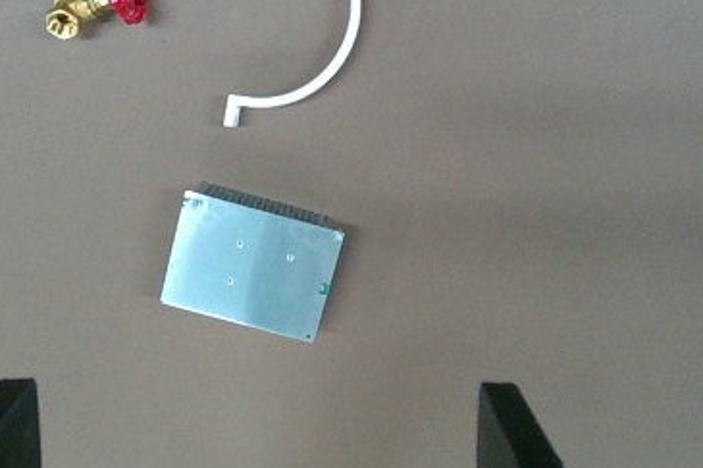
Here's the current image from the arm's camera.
- Estimate how much forward motion is left before the fingertips draw even with the grey metal box located at (x=253, y=259).
Options: 8.7in | 2.3in | 4.5in | 16.9in
- 16.9in
- How far to the side of the end effector does the grey metal box located at (x=253, y=259) lie?
Options: right: 1.2in | left: 1.2in
- left: 1.2in
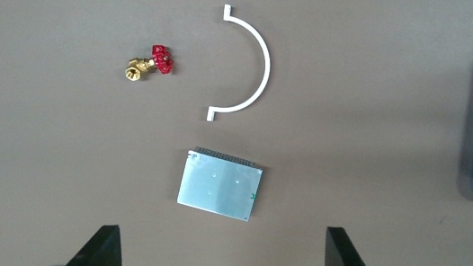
- Estimate how much forward motion is left before the fingertips draw even with the grey box located at (x=220, y=181).
Options: 37.1in | 81.0in | 17.0in | 177.0in
- 17.0in
- How far to the side of the end effector does the grey box located at (x=220, y=181) lie?
Options: right: 1.3in | left: 1.3in
- left: 1.3in
